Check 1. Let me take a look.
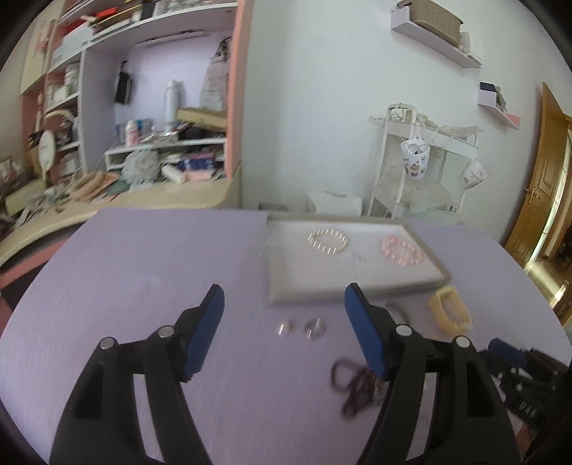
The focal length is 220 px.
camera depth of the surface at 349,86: 72.1 centimetres
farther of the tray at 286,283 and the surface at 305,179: The surface at 305,179
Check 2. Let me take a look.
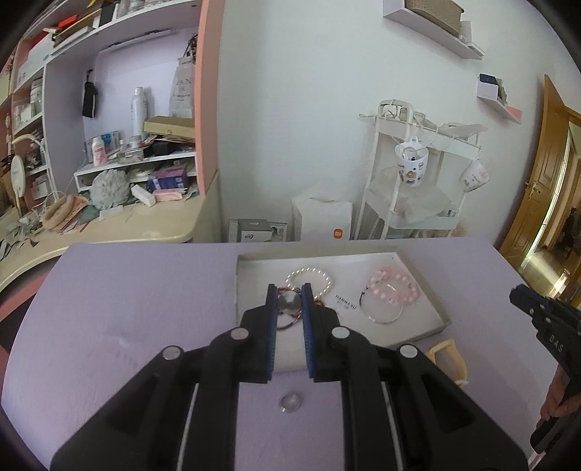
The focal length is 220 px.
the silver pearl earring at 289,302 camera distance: 12.3 centimetres
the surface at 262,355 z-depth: 7.1 centimetres
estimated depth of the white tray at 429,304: 30.1 centimetres
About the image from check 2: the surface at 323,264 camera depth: 37.2 centimetres
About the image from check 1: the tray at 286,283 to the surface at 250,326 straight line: 8.4 centimetres
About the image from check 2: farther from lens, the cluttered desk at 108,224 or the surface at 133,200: The surface at 133,200
